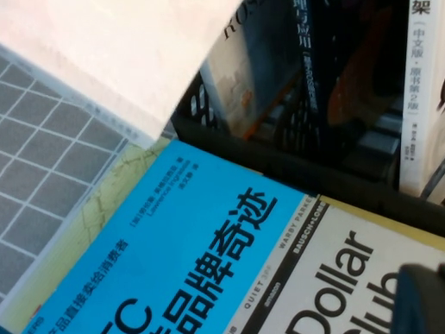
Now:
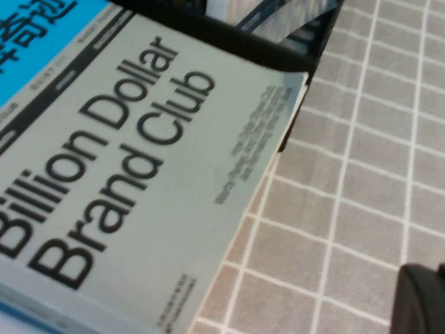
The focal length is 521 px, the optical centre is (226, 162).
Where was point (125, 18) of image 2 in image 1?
[320, 212]
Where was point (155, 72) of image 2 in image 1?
[352, 276]
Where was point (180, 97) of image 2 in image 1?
[378, 307]
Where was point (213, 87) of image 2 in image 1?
hidden
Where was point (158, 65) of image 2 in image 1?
[354, 267]
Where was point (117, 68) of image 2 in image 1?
[316, 275]
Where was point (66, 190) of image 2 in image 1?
out of view
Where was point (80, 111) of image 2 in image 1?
[287, 332]
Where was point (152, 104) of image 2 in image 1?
[351, 319]
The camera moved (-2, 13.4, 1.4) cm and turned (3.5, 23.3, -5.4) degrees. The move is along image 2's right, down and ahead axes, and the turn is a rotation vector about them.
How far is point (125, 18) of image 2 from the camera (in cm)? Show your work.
In image 1: (320, 212)
Lens distortion: small
Without the rotation = (320, 212) rotated by (-3.5, -23.3, 5.4) degrees = (98, 244)
Parallax in y = 244 − 18 = 226 px
Pixels from centre = 244 − 162 = 82 px
Depth = (focal length × move down − pixels from centre × move ahead) / parallax = (521 × 13.4 − 82 × 1.4) / 226 = (6981.4 − 114.8) / 226 = 6866.6 / 226 = 30.4 cm
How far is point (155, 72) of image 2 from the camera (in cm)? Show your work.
In image 1: (352, 276)
Lens distortion: small
Without the rotation = (352, 276) rotated by (-3.5, -23.3, 5.4) degrees = (124, 310)
Parallax in y = 310 − 72 = 238 px
Pixels from centre = 310 − 162 = 148 px
Depth = (focal length × move down − pixels from centre × move ahead) / parallax = (521 × 13.4 − 148 × 1.4) / 238 = (6981.4 − 207.2) / 238 = 6774.2 / 238 = 28.5 cm
